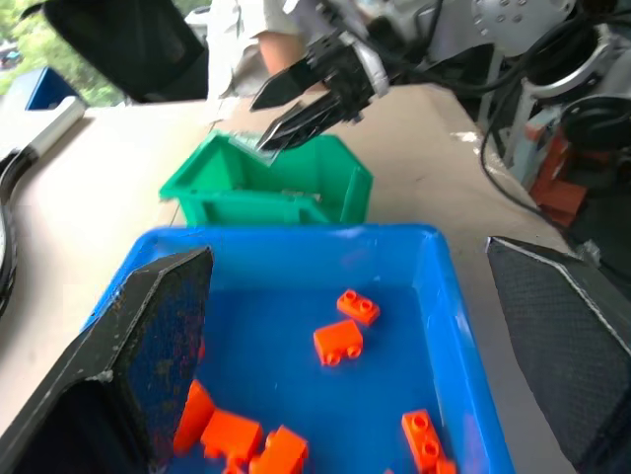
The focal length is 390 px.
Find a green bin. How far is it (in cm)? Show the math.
Position in the image: (316, 183)
Endpoints: (169, 179), (370, 176)
Apparent size = √((370 - 169)² + (179 - 176)²) = 201 px
Actual size ≈ 18.9 cm
Depth = focal length × actual size / apparent size = 390 × 18.9 / 201 = 36.7 cm
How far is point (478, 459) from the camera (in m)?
0.179
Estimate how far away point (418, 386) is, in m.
0.249
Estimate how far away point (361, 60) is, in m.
0.273
